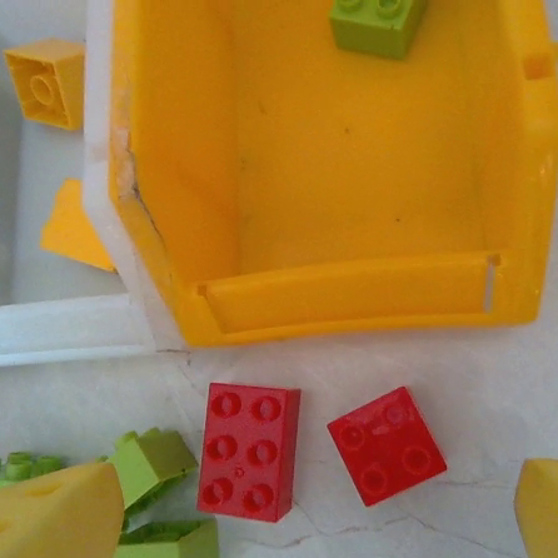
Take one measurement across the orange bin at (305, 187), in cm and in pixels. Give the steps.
Actual size ~ 12.1 cm
Opposite edges: (110, 172), (557, 172)
Apparent size = 557 - 110 = 447 px
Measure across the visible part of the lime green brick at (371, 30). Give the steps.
Actual size ~ 3.4 cm
Opposite edges: (333, 30), (417, 30)
Apparent size = 417 - 333 = 84 px
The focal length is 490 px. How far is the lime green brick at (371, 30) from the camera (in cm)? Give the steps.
Distance = focal length * actual size / apparent size = 490 * 3.4 / 84 = 19.8 cm
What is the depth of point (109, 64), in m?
0.15
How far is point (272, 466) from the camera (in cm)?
18.0
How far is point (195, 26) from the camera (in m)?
0.18
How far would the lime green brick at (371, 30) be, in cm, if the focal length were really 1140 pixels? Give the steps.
Distance = focal length * actual size / apparent size = 1140 * 3.4 / 84 = 46.1 cm
